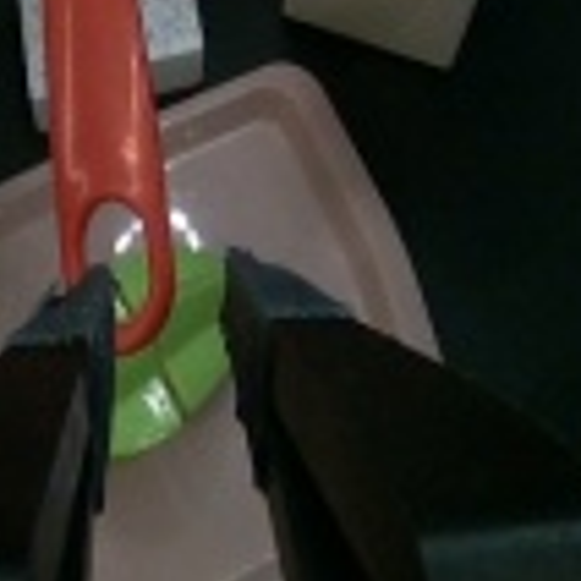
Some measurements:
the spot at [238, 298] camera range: 14cm
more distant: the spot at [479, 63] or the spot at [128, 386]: the spot at [479, 63]
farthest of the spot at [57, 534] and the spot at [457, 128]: the spot at [457, 128]
